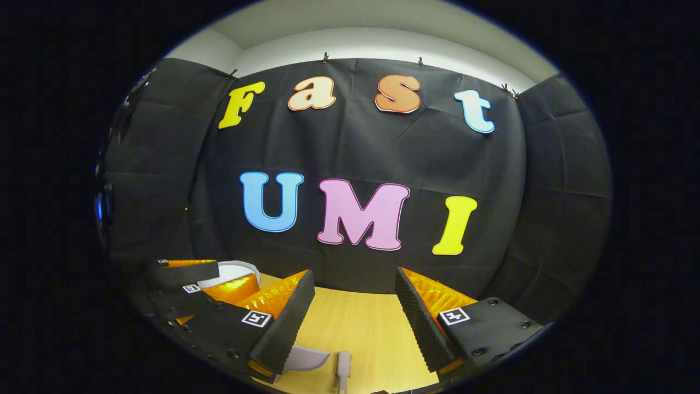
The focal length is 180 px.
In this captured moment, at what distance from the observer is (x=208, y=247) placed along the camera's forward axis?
654 mm

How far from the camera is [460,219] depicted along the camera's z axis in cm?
51.0

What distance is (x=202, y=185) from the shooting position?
0.59m

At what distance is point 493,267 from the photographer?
53.9 cm

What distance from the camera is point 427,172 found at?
0.49 meters

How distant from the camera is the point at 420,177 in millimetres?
497
